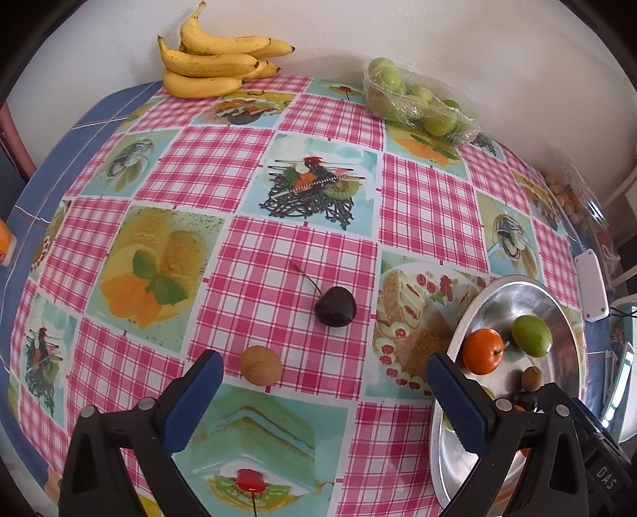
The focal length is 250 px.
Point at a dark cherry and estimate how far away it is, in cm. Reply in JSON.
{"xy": [335, 309], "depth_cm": 15.6}
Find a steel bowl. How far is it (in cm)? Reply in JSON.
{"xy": [512, 297], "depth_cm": 18.0}
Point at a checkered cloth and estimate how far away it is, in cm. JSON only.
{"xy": [428, 207], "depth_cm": 22.5}
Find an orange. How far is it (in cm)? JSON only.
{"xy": [483, 348], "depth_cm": 14.9}
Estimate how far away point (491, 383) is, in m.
0.17
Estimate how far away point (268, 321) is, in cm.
16.5
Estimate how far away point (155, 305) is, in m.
0.16
